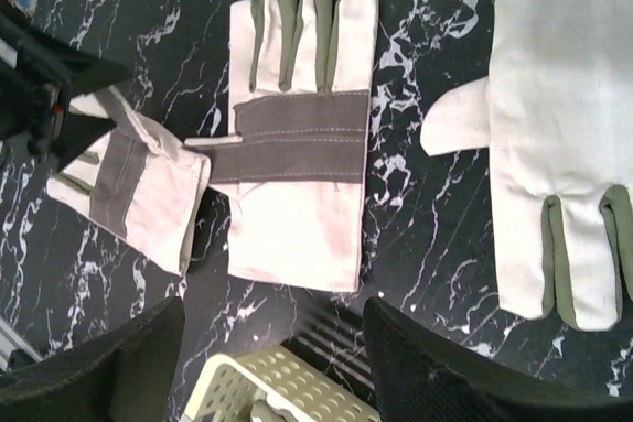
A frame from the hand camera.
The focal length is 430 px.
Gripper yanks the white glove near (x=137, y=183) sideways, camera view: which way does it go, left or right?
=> right
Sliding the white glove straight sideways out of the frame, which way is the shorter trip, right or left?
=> left
